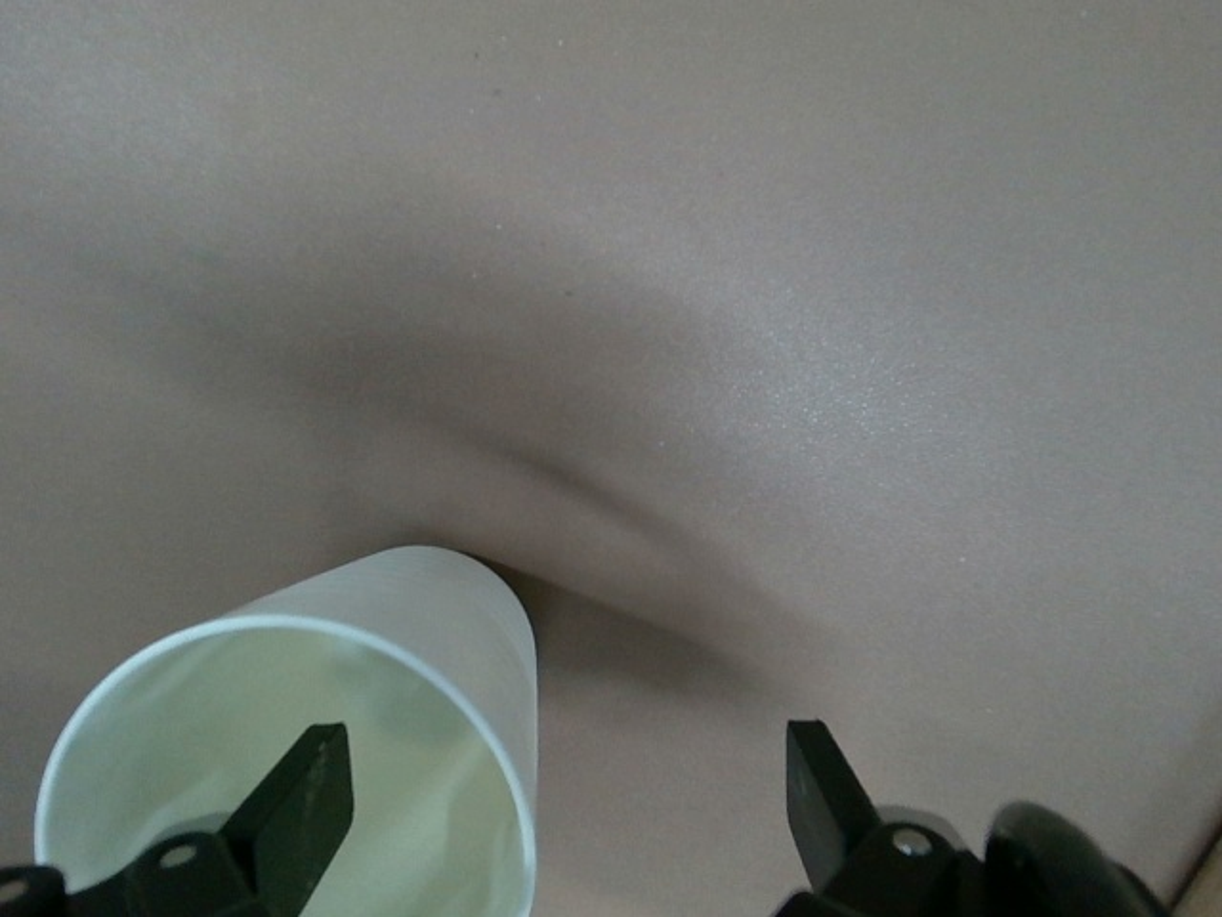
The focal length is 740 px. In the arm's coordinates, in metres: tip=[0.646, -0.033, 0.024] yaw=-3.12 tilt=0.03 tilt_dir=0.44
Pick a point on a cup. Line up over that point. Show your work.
Cup: pixel (405, 644)
Spot straight below the gripper: (566, 730)
Offset right in the picture ≈ -0.019 m
Offset up in the picture ≈ 0.039 m
Picture right, in the arm's axes = (cos(yaw), sin(yaw)) = (cos(-3.12), sin(-3.12)) = (-1.000, -0.022)
Picture up, in the arm's axes = (-sin(yaw), cos(yaw)) = (0.022, -1.000)
Move = offset right × picture right + offset up × picture up = -0.019 × (-1.000, -0.022) + 0.039 × (0.022, -1.000) = (0.020, -0.039) m
Target = tip + move = (0.646, -0.033) + (0.020, -0.039) = (0.666, -0.072) m
Length of the move = √(0.020² + (-0.039)²) = 0.044 m
Lined up before moving (within 0.02 m)? 0.044 ≥ 0.02, so no
